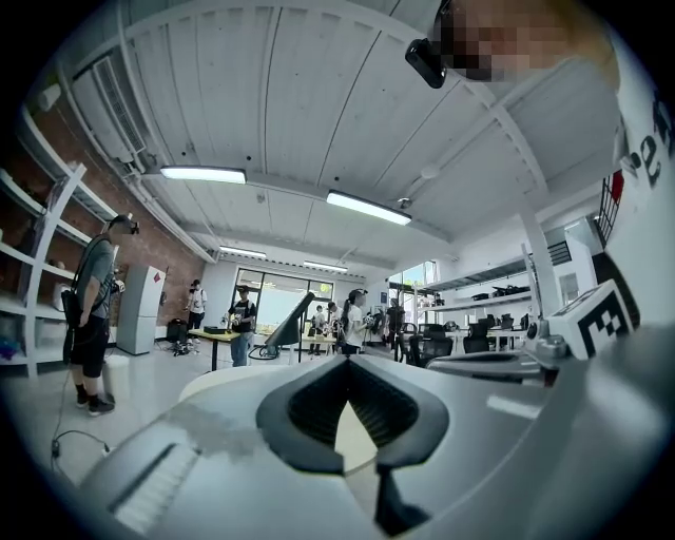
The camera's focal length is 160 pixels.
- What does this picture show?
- A fisheye view past a gripper with black fingertips shows several people standing around a large room with shelves, tables and office chairs.
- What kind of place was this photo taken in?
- It was taken indoors, in a large workshop-like room with a white ceiling.
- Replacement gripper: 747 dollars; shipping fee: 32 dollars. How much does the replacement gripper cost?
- 747 dollars
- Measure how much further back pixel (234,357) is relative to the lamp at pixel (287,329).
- 1.58 metres.
